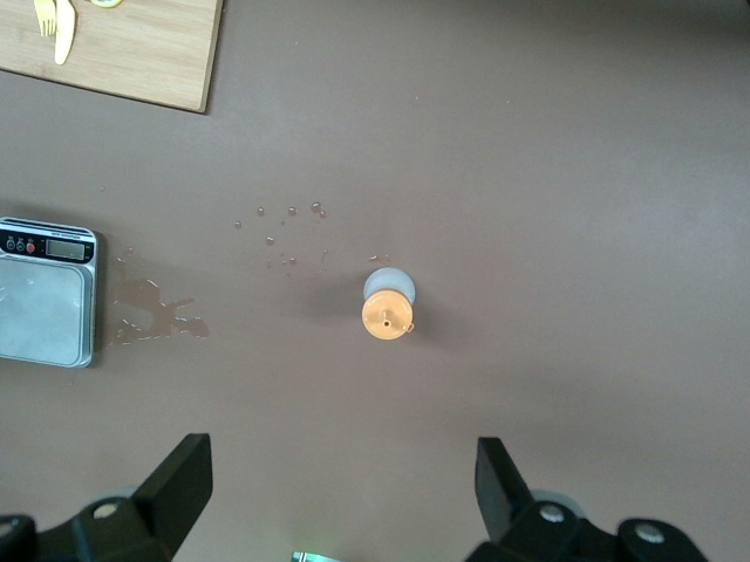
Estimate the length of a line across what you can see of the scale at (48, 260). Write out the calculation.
True size ≈ 19.7 cm
Opposite edges: (48, 224), (48, 363)
Size in the image = 363 - 224 = 139 px
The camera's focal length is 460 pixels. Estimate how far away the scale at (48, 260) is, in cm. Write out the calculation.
Depth = focal length × true size / size in the image = 460 × 19.7 / 139 = 65.2 cm
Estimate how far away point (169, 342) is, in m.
0.663
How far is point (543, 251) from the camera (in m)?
0.615
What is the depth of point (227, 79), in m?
0.605
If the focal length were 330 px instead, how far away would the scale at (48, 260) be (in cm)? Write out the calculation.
Depth = focal length × true size / size in the image = 330 × 19.7 / 139 = 46.8 cm
